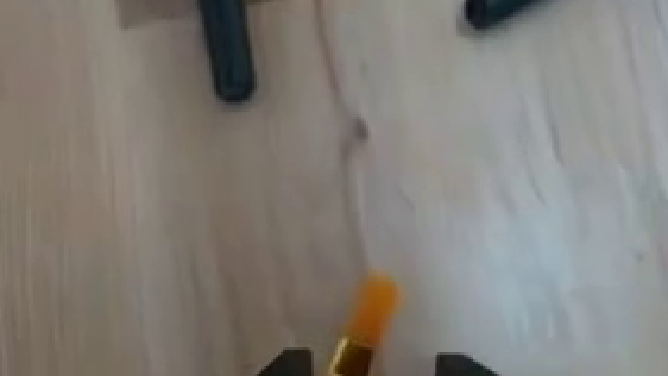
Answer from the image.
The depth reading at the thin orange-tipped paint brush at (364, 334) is 0.119 metres.
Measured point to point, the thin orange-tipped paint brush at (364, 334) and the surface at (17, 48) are 0.074 metres apart.
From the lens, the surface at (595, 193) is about 0.122 metres away.
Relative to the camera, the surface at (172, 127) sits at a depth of 0.125 metres.
